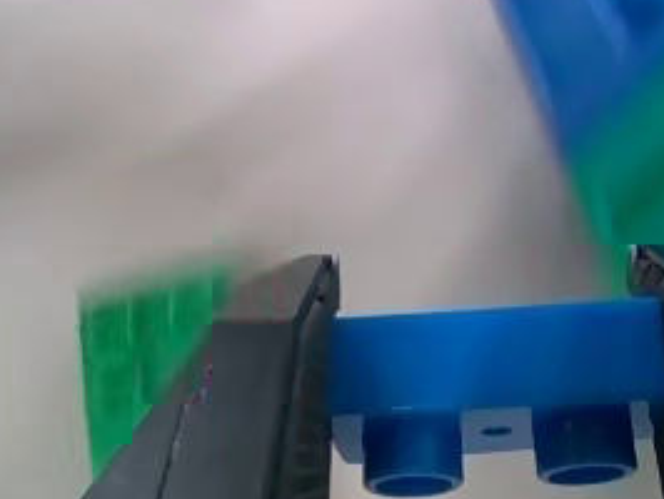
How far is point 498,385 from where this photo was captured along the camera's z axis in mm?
90

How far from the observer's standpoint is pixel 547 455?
0.299 feet

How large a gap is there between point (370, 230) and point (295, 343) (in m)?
0.160

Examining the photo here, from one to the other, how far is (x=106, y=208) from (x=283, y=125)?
5.1 cm

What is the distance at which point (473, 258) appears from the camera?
227 millimetres

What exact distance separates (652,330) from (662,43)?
0.101 m

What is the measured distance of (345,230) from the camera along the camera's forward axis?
241 mm

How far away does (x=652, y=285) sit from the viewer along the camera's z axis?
9.4 cm

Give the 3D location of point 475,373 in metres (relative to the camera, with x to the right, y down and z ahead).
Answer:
(0.013, 0.011, 0.091)

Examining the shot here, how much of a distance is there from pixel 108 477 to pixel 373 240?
0.562 feet

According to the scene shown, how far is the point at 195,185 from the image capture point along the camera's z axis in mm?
260

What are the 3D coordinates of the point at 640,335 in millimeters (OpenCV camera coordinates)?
(29, 8, 90)

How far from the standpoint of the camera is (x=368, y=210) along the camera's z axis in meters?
0.243

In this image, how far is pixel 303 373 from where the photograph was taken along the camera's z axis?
0.257ft

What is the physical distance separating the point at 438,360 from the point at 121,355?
115 mm

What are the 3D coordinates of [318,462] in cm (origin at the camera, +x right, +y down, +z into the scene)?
(-0.1, 1.7, 8.2)

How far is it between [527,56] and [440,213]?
0.146 feet

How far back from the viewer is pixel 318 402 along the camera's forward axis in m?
0.085
